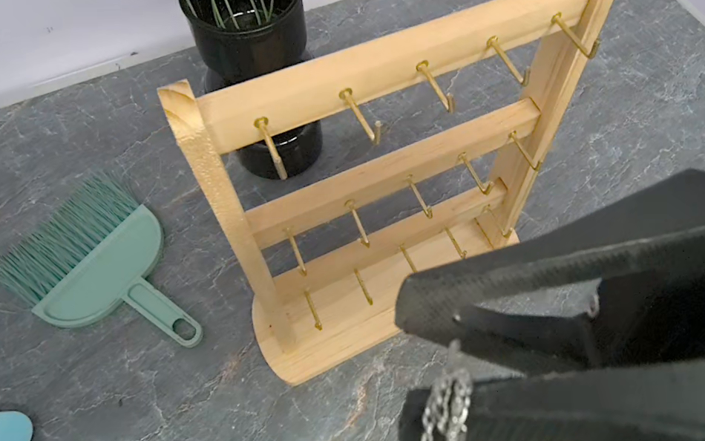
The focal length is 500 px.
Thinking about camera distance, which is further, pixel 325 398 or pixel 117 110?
pixel 117 110

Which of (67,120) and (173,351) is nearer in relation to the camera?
(173,351)

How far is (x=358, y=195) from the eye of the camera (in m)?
0.310

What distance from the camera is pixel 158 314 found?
1.518 ft

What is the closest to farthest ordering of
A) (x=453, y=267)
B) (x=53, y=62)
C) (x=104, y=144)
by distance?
(x=453, y=267) < (x=104, y=144) < (x=53, y=62)

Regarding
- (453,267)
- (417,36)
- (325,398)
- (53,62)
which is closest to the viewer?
(453,267)

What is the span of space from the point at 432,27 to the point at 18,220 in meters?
0.462

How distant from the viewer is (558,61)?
0.952 feet

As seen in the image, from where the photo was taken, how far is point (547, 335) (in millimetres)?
129

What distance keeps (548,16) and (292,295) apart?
0.812 feet

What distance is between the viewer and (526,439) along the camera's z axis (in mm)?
82

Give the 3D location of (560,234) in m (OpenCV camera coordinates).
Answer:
(0.046, 0.003, 0.106)

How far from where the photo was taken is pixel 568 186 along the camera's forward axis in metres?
0.507

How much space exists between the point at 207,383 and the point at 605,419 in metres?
0.407

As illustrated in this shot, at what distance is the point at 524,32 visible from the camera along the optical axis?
251mm

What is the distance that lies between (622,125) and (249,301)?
1.458ft

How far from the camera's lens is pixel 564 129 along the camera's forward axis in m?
0.542

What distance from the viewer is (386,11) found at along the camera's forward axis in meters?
0.645

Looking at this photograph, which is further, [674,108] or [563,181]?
[674,108]

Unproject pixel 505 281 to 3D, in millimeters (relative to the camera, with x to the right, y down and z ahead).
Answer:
(35, 12, 108)

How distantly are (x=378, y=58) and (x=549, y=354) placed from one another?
0.493ft

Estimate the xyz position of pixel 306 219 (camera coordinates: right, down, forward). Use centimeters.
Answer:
(-2.5, -0.1, 30.5)

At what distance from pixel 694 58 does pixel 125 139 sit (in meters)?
0.686
